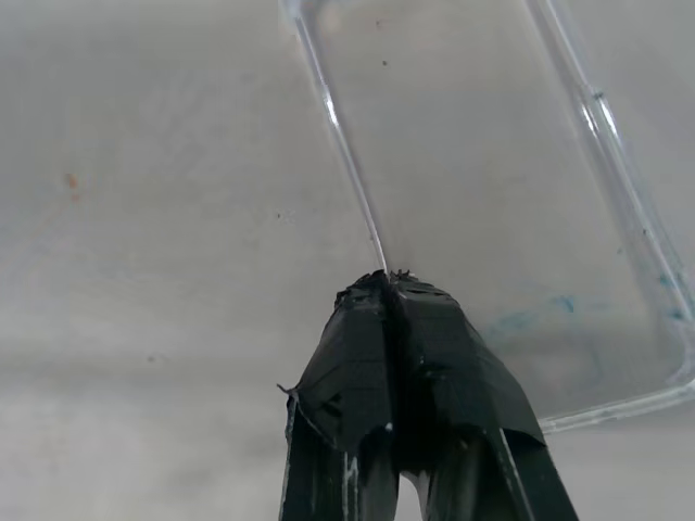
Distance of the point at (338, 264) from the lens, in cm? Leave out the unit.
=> 10.7
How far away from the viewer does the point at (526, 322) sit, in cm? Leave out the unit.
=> 10.2
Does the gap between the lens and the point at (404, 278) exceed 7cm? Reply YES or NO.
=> YES
